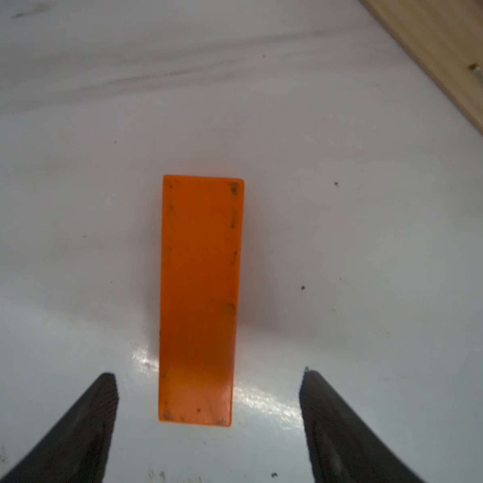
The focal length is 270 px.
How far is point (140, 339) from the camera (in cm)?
11.8
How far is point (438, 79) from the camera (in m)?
0.097
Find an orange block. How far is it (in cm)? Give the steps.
Location: (201, 202)
Endpoints: (190, 423), (204, 177)
Span in the image = sqrt((204 - 190)^2 + (423 - 177)^2) = 246 px
True span: about 8.8 cm
Distance from the camera = focal length * true span / span in the image = 270 * 8.8 / 246 = 9.7 cm
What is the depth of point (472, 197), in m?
0.104
